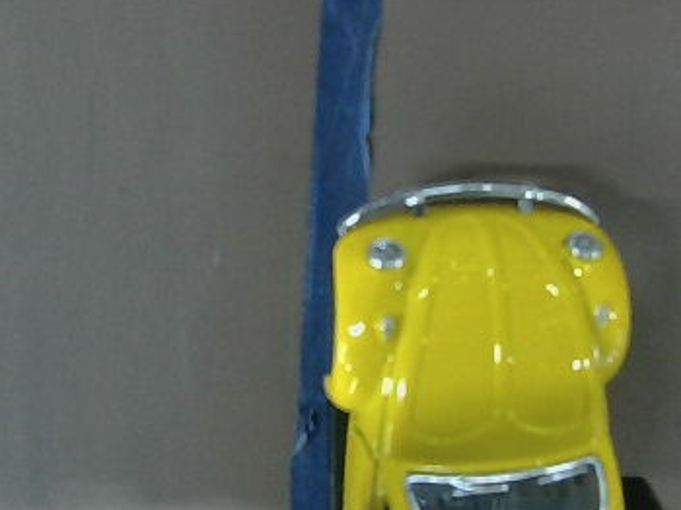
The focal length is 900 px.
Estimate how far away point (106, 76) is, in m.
0.148
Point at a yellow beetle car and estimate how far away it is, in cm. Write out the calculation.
Position in the image: (483, 314)
Edge pixels: (349, 428), (608, 428)
Size in pixels = 608 - 349 = 259 px
Actual size ≈ 3.8 cm
Depth = focal length · actual size / size in pixels = 900 · 3.8 / 259 = 13.2 cm
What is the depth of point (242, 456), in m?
0.163
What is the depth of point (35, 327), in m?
0.155
